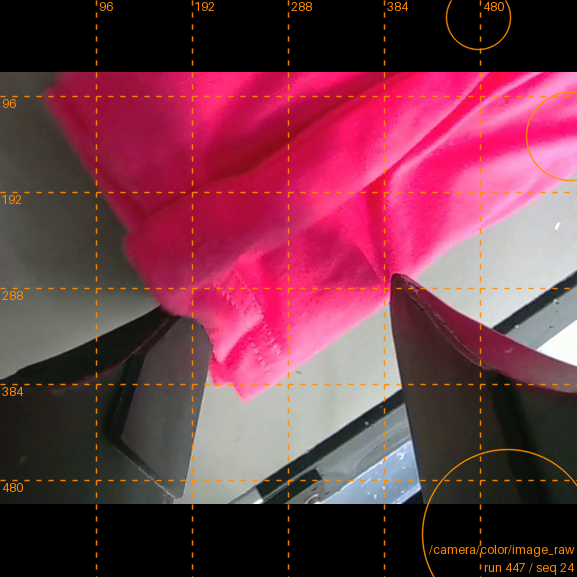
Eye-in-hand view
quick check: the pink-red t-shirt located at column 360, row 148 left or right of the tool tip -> right
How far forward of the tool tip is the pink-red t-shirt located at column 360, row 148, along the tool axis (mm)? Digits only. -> 14
